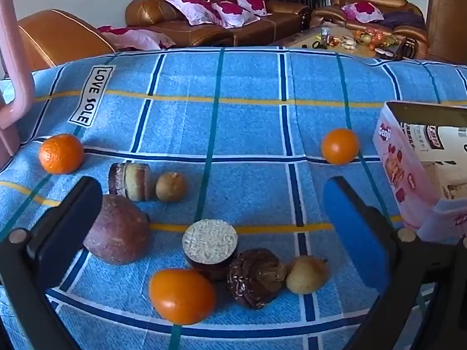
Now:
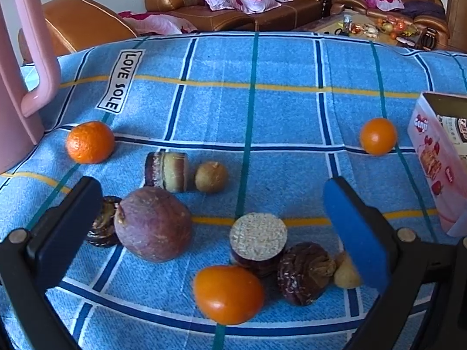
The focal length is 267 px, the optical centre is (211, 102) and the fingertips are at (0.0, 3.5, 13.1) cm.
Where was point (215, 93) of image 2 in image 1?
[180, 107]
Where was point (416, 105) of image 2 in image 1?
[380, 114]
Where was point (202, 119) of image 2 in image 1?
[167, 132]
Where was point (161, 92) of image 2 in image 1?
[129, 107]
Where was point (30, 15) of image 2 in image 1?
[6, 32]
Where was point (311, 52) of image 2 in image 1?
[275, 65]
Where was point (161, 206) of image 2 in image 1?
[118, 211]
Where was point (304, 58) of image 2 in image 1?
[268, 71]
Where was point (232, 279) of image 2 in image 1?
[184, 281]
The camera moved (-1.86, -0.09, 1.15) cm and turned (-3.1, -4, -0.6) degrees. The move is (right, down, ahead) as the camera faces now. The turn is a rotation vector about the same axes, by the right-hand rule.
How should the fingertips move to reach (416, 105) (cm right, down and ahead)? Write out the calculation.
In image 1: (380, 114)
Lens distortion: too large to triangulate
Depth by eye: about 22.0 cm
Right of the camera: about 21.6 cm
Down from the camera: about 0.3 cm
From the fingertips = (right, down, depth) - fingertips = (21.6, 0.3, 22.0) - (0.0, 3.5, 13.1) = (21.6, -3.2, 8.9) cm
Is that point where the fingertips would close? no
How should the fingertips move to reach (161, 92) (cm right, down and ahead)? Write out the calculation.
In image 1: (129, 107)
Lens distortion: too large to triangulate
Depth by eye: about 29.3 cm
Right of the camera = (x - centre x) * depth / focal length = (161 - 211) * 29.3 / 267 = -5.5 cm
Down from the camera = (y - centre y) * depth / focal length = (92 - 102) * 29.3 / 267 = -1.1 cm
From the fingertips = (right, down, depth) - fingertips = (-5.5, -1.1, 29.3) - (0.0, 3.5, 13.1) = (-5.5, -4.6, 16.2) cm
Is that point where the fingertips would close? no
